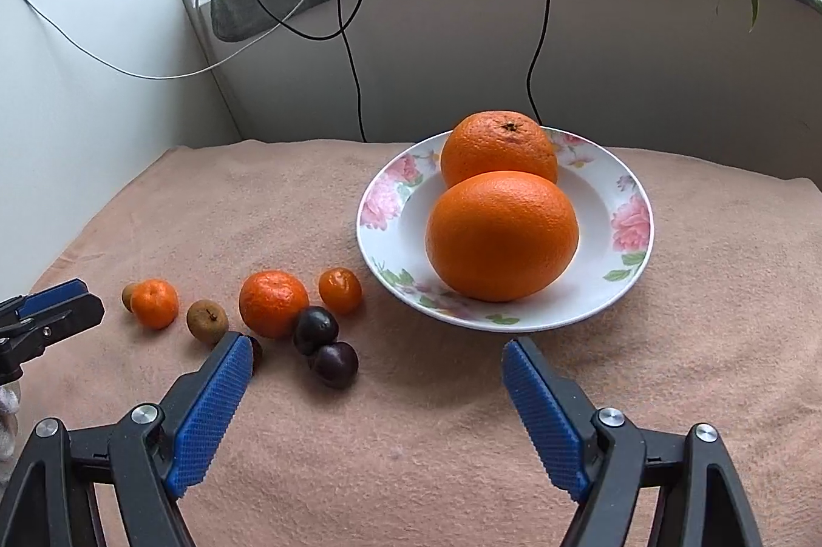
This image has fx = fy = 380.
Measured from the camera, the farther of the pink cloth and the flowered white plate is the flowered white plate.
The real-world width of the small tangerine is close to 0.9 inches.
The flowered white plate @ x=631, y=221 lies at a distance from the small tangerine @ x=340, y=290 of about 6.7 inches.
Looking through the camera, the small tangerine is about 8.1 inches away.
